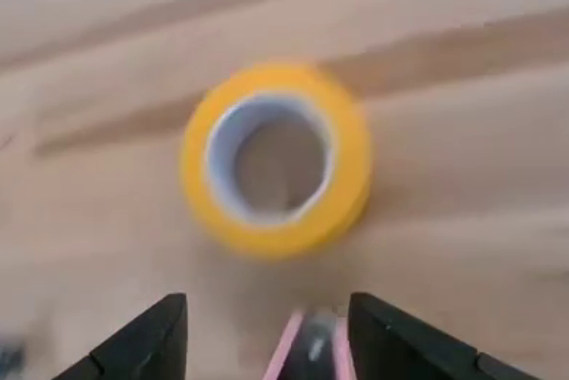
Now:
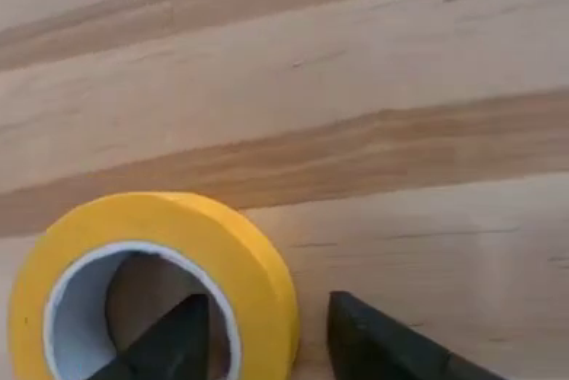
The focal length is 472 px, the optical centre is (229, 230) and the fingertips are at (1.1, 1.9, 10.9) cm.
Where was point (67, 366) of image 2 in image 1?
[218, 187]
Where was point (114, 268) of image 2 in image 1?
[247, 132]
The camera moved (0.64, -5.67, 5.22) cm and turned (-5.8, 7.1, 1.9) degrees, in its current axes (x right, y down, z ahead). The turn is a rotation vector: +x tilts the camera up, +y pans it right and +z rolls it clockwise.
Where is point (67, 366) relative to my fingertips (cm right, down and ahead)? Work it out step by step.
In image 1: (218, 187)
Lens distortion: small
With the camera's turn undone = (218, 187) rotated by (5.8, -7.1, -1.9) degrees = (156, 139)
Parallax in y = 139 − 366 = -227 px
Pixels from centre = 139 − 230 = -91 px
Depth = (focal length × move down − pixels from centre × move ahead) ÷ parallax = (472 × (-5.67) − (-91) × 5.22) ÷ (-227) = (-2676.24 − (-475.02)) ÷ (-227) = -2201.22 ÷ (-227) = 9.7 cm
Right of the camera = (x − centre x) × depth ÷ focal length = (67 − 229) × 9.7 ÷ 472 = -3.3 cm
Down from the camera = (y − centre y) × depth ÷ focal length = (366 − 230) × 9.7 ÷ 472 = 2.8 cm
From the fingertips = (right, down, depth) − fingertips = (-3.3, 2.8, 9.7) − (1.1, 1.9, 10.9) = (-4.4, 0.9, -1.2) cm
Is that point where the fingertips would close? maybe
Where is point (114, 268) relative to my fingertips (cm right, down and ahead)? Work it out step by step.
In image 1: (247, 132)
Lens distortion: small
With the camera's turn undone = (247, 132) rotated by (5.8, -7.1, -1.9) degrees = (184, 81)
Parallax in y = 81 − 268 = -187 px
Pixels from centre = 81 − 230 = -149 px
Depth = (focal length × move down − pixels from centre × move ahead) ÷ parallax = (472 × (-5.67) − (-149) × 5.22) ÷ (-187) = (-2676.24 − (-777.78)) ÷ (-187) = -1898.46 ÷ (-187) = 10.2 cm
Right of the camera = (x − centre x) × depth ÷ focal length = (114 − 229) × 10.2 ÷ 472 = -2.5 cm
Down from the camera = (y − centre y) × depth ÷ focal length = (268 − 230) × 10.2 ÷ 472 = 0.8 cm
From the fingertips = (right, down, depth) − fingertips = (-2.5, 0.8, 10.2) − (1.1, 1.9, 10.9) = (-3.6, -1.1, -0.7) cm
Is that point where the fingertips would close? maybe
